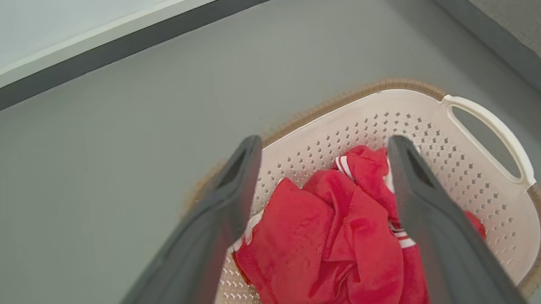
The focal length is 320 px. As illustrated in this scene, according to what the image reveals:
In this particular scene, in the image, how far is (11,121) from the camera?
22.00 inches

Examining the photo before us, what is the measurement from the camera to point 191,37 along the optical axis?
0.583 m

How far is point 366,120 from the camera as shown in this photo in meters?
0.351

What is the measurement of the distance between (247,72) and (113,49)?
232 mm

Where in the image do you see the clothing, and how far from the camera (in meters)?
(322,239), 0.321 meters

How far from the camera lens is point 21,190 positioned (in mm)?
499

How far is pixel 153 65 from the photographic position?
567 millimetres

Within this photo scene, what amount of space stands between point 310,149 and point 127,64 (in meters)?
0.395

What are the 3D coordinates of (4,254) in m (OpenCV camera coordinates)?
(-0.343, 0.133, 0.460)

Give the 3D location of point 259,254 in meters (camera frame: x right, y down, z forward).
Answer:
(-0.010, 0.112, 0.359)

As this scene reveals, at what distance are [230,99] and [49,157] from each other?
277 millimetres

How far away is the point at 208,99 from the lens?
0.517m

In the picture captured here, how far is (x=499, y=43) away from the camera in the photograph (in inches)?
15.46

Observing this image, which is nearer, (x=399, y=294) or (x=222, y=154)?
(x=399, y=294)

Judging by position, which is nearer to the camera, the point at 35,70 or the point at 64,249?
the point at 64,249

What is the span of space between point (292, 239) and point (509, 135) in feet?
0.764

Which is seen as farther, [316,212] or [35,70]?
[35,70]

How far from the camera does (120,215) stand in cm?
45.9
